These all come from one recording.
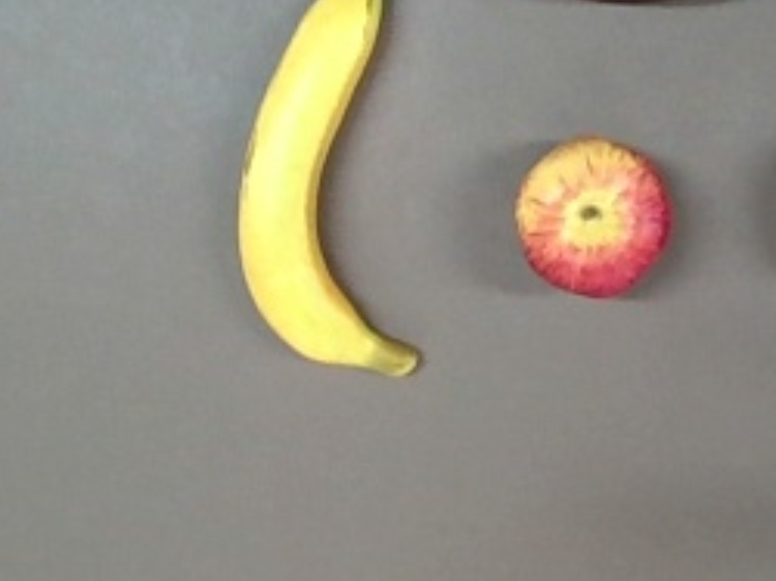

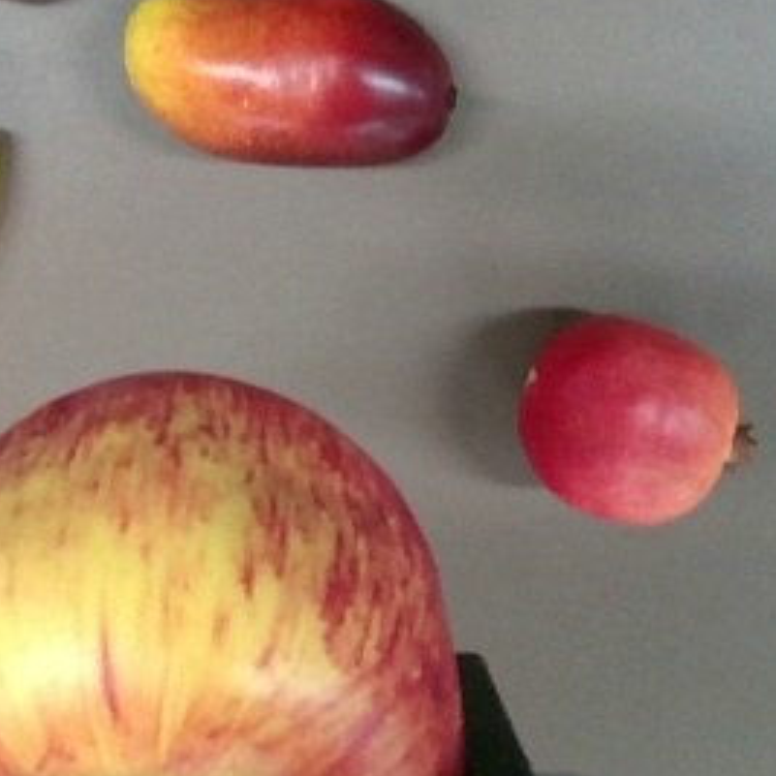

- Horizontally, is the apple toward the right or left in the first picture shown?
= right
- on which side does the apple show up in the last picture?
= left
